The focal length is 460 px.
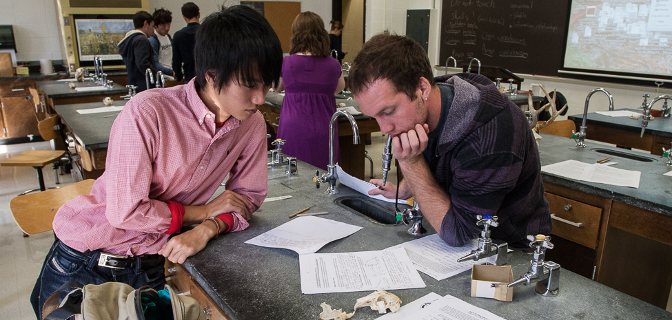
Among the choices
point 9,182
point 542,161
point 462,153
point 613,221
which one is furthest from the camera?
point 9,182

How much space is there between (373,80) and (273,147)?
7.55ft

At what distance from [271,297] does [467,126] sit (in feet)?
2.28

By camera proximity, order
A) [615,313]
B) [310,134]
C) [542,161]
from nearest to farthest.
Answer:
[615,313]
[542,161]
[310,134]

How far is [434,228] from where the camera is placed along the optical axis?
143 cm

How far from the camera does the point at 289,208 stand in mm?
1768

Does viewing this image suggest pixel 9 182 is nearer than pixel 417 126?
No

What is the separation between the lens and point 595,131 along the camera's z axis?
3.73m

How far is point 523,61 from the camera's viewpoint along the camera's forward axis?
6250mm

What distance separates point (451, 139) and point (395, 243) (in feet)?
1.26

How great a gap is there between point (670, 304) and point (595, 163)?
95 centimetres

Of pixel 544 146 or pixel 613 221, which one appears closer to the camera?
pixel 613 221

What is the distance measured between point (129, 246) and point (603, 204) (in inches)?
78.4

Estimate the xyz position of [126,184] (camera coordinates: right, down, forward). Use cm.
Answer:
(-57, 7, 125)

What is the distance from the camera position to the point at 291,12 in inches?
333

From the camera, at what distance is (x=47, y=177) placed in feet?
15.8

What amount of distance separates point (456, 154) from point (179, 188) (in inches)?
33.3

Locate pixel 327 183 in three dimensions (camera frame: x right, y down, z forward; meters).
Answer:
(-0.04, 0.11, 2.08)

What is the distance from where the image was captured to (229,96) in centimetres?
128

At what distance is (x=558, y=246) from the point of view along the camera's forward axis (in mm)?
2369

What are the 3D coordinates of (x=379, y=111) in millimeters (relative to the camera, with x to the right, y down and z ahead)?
(126, -140, 1330)

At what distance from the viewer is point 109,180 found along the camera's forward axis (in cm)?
127

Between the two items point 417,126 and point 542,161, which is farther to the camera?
point 542,161
